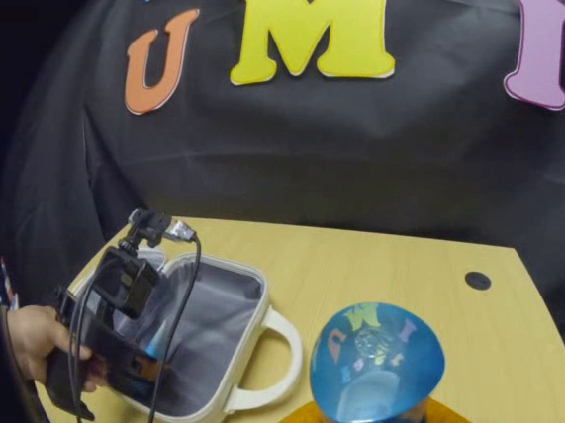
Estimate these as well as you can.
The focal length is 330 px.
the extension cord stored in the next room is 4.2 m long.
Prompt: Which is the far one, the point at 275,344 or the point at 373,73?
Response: It would be the point at 373,73.

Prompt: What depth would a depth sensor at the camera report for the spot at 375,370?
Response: 2.8 inches from the camera.

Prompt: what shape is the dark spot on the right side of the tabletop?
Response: it's round, a bit like a flattened oval from this angle.

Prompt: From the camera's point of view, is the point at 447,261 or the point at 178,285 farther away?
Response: That's the point at 447,261.

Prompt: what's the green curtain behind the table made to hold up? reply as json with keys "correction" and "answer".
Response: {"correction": "the curtain behind the table is black, not green", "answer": "big colourful letters are displayed against it"}

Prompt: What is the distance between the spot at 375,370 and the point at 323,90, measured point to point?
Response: 26.2 inches

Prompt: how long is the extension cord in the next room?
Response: the extension cord is 4.2 m long.

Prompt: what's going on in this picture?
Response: a hand holds a black device with cables over a grey-lined container with a white rim and handle, on a light wood table with a shiny blue object in front and colourful letters on a dark backdrop behind.

